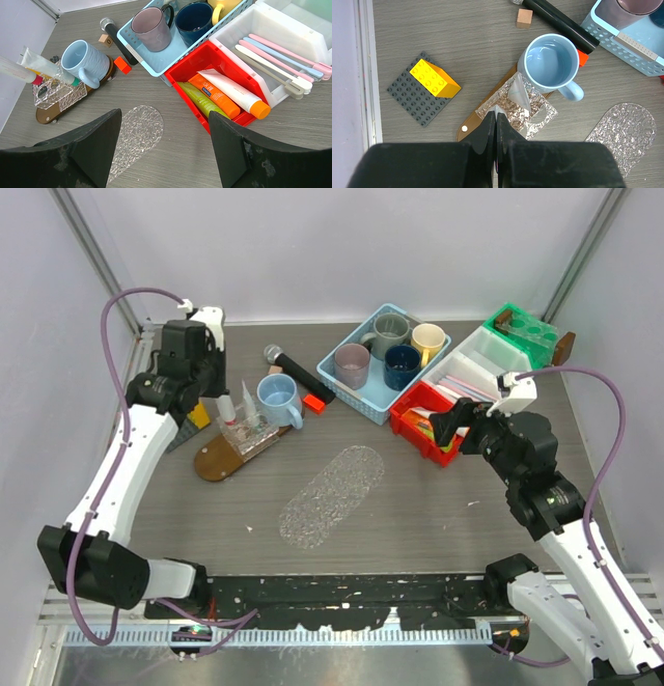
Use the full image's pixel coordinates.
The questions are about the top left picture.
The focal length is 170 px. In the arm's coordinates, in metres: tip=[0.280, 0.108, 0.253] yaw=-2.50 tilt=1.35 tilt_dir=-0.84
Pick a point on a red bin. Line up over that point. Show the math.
Red bin: at (184, 68)
Where the gripper would land: (205, 150)
Gap right in the picture ≈ -0.022 m
Gap up in the picture ≈ 0.168 m
Picture right, in the arm's axes = (cos(yaw), sin(yaw)) = (cos(-2.50), sin(-2.50)) = (-0.801, -0.598)
Picture up, in the arm's axes = (-sin(yaw), cos(yaw)) = (0.598, -0.801)
Move = gap right * picture right + gap up * picture up = -0.022 * (-0.801, -0.598) + 0.168 * (0.598, -0.801) = (0.118, -0.121) m
New position = tip + move = (0.280, 0.108) + (0.118, -0.121) = (0.398, -0.013) m
Length of the move = sqrt(0.118^2 + (-0.121)^2) = 0.169 m
Lined up before the move (within 0.02 m)? 0.169 >= 0.02, so no
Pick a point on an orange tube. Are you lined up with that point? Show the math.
Orange tube: at (213, 96)
Where the gripper would land: (205, 150)
Gap right in the picture ≈ 0.033 m
Gap up in the picture ≈ 0.098 m
Picture right, in the arm's axes = (cos(yaw), sin(yaw)) = (cos(-2.50), sin(-2.50)) = (-0.801, -0.598)
Picture up, in the arm's axes = (-sin(yaw), cos(yaw)) = (0.598, -0.801)
Move = gap right * picture right + gap up * picture up = 0.033 * (-0.801, -0.598) + 0.098 * (0.598, -0.801) = (0.032, -0.098) m
New position = tip + move = (0.280, 0.108) + (0.032, -0.098) = (0.312, 0.010) m
Length of the move = sqrt(0.032^2 + (-0.098)^2) = 0.103 m
Lined up (within 0.02 m)? 0.103 >= 0.02, so no
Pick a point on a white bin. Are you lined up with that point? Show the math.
White bin: at (250, 23)
Where the gripper would land: (205, 150)
Gap right in the picture ≈ 0.134 m
Gap up in the picture ≈ 0.259 m
Picture right, in the arm's axes = (cos(yaw), sin(yaw)) = (cos(-2.50), sin(-2.50)) = (-0.801, -0.598)
Picture up, in the arm's axes = (-sin(yaw), cos(yaw)) = (0.598, -0.801)
Move = gap right * picture right + gap up * picture up = 0.134 * (-0.801, -0.598) + 0.259 * (0.598, -0.801) = (0.048, -0.288) m
New position = tip + move = (0.280, 0.108) + (0.048, -0.288) = (0.328, -0.180) m
Length of the move = sqrt(0.048^2 + (-0.288)^2) = 0.292 m
Lined up (within 0.02 m)? 0.292 >= 0.02, so no
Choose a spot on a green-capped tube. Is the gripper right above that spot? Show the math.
Green-capped tube: at (45, 67)
Where the gripper would land: (205, 150)
Gap right in the picture ≈ -0.362 m
Gap up in the picture ≈ 0.197 m
Picture right, in the arm's axes = (cos(yaw), sin(yaw)) = (cos(-2.50), sin(-2.50)) = (-0.801, -0.598)
Picture up, in the arm's axes = (-sin(yaw), cos(yaw)) = (0.598, -0.801)
Move = gap right * picture right + gap up * picture up = -0.362 * (-0.801, -0.598) + 0.197 * (0.598, -0.801) = (0.408, 0.059) m
New position = tip + move = (0.280, 0.108) + (0.408, 0.059) = (0.688, 0.167) m
Length of the move = sqrt(0.408^2 + 0.059^2) = 0.412 m
Lined up (within 0.02 m)? 0.412 >= 0.02, so no
